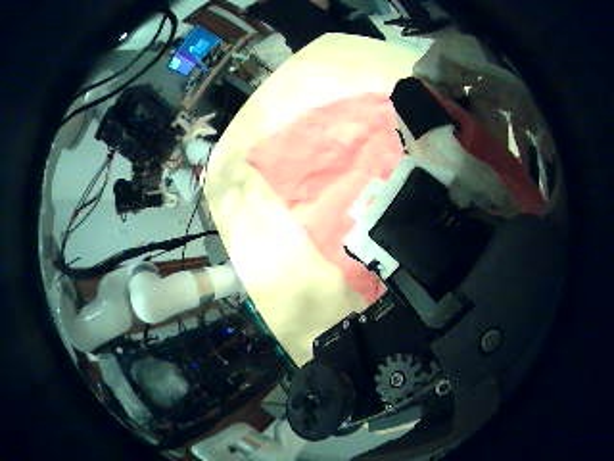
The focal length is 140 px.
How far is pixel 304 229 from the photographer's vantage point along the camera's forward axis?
0.878 feet

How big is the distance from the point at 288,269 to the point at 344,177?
7.94 inches

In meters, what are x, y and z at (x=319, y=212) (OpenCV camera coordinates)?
(0.028, -0.022, 0.229)

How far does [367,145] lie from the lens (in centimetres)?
19.0

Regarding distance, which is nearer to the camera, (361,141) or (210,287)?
(361,141)

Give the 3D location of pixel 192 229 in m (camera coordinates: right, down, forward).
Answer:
(-1.456, 0.044, 1.644)

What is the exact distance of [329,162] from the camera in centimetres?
20.9

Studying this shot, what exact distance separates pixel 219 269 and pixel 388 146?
18.23 inches

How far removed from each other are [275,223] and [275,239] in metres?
0.033

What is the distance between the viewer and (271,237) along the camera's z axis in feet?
1.012

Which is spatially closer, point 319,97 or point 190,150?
point 319,97

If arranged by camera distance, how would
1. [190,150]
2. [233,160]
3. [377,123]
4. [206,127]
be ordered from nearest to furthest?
[377,123] → [206,127] → [233,160] → [190,150]

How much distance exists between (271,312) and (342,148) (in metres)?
0.369

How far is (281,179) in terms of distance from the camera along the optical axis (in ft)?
0.791

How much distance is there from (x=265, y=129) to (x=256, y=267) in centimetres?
35.0

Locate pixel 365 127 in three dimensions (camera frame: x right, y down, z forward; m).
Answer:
(0.098, -0.152, 0.184)

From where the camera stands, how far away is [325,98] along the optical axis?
0.241m

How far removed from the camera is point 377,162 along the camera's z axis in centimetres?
18.6

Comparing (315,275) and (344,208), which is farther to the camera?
(315,275)

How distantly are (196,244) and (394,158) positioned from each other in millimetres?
2046

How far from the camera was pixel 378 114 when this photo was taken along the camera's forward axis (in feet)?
0.570

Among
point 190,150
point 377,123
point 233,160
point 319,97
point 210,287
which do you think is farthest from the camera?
point 190,150

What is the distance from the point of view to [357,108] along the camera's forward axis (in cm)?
18.1
